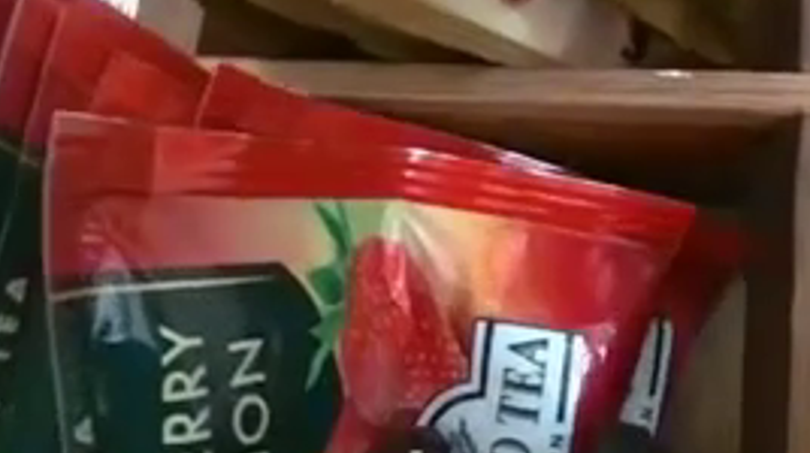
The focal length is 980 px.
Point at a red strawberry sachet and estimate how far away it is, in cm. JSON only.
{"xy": [315, 288], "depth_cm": 9.4}
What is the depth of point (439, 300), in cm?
9.5
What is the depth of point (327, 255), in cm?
9.4
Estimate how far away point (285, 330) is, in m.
0.094
